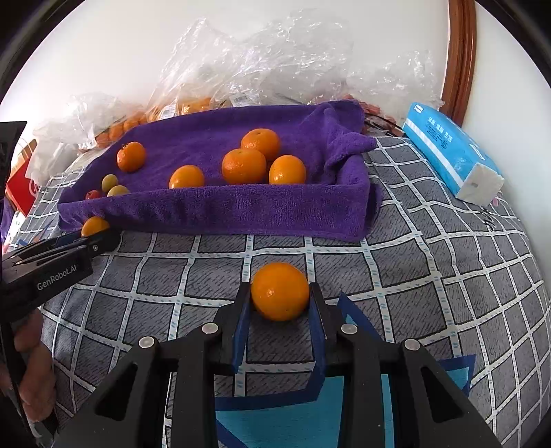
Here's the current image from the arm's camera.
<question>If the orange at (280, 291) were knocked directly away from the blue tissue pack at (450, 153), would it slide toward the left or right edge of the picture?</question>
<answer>Left.</answer>
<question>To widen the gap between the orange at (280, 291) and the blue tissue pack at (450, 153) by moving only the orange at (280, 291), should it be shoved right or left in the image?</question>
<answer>Left.</answer>
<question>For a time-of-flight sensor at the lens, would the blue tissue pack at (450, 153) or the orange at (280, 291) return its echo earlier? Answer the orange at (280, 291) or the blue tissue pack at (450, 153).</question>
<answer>The orange.</answer>
